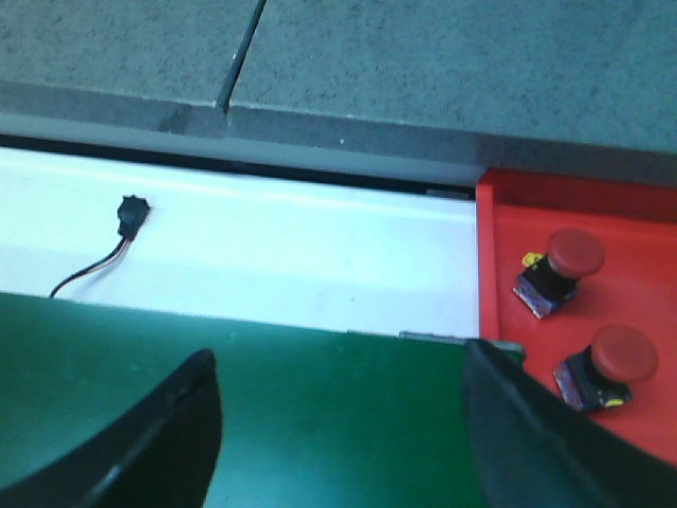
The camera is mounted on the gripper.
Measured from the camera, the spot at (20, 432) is 0.293 metres away.
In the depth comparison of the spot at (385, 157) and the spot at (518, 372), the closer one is the spot at (518, 372).
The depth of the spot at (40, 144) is 0.503 metres.
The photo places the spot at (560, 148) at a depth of 0.395 metres.
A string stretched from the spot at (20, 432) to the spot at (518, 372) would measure 0.300 metres.
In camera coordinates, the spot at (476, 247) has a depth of 0.447 metres.
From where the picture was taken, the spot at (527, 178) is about 0.436 metres away.
